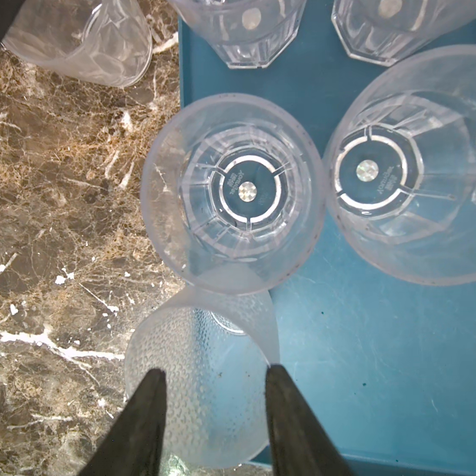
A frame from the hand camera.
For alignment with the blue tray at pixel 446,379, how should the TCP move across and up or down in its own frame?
16.6 cm to the right, 10.0 cm down
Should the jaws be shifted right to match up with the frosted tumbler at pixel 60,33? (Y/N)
N
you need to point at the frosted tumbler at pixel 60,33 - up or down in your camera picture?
up
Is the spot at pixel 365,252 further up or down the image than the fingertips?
up
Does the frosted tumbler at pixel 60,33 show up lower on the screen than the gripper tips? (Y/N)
N
